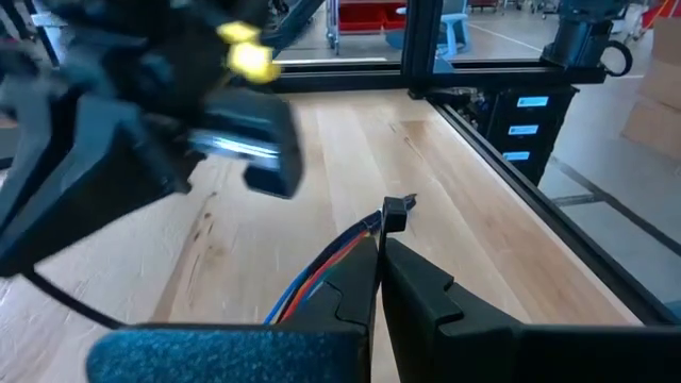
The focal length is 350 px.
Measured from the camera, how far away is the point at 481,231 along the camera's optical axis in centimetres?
22.3

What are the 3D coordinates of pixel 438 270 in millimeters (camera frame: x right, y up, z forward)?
(22, -18, 80)

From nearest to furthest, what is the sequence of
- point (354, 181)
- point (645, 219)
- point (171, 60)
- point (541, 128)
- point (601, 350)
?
point (601, 350) → point (171, 60) → point (354, 181) → point (541, 128) → point (645, 219)

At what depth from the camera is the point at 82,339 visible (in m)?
0.158

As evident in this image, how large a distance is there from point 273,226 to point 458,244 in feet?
0.386

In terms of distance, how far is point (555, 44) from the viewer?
19.56 inches

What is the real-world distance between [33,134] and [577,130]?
3166 mm

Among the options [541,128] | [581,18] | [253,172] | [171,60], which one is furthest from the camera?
[541,128]

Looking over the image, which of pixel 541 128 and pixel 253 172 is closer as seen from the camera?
pixel 253 172

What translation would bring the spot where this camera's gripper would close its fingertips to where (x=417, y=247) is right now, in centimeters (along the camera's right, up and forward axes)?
(3.5, -1.3, 10.1)

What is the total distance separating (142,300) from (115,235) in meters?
0.065

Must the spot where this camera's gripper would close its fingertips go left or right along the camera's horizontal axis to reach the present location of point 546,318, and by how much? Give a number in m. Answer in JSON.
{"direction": "right", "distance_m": 0.090}

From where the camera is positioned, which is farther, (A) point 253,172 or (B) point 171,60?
(A) point 253,172

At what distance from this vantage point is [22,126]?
14.7 centimetres

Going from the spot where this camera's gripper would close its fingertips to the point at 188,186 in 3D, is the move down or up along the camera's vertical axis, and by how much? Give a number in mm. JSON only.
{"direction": "up", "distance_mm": 23}

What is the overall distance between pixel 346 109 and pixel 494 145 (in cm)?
25.4

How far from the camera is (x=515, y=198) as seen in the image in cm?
25.3

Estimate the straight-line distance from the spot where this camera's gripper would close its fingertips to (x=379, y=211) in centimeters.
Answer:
13.1

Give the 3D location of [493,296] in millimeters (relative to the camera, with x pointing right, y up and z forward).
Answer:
(79, -53, 179)

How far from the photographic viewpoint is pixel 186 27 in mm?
163

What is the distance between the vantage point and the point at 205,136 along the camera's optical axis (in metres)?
0.156

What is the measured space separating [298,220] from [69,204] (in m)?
0.124

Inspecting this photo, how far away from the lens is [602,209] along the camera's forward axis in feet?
5.967

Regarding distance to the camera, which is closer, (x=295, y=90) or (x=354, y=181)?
(x=354, y=181)

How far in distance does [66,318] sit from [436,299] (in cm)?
18.8

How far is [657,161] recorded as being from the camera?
7.381 feet

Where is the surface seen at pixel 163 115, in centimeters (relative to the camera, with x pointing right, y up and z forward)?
(-8.2, 3.6, 15.7)
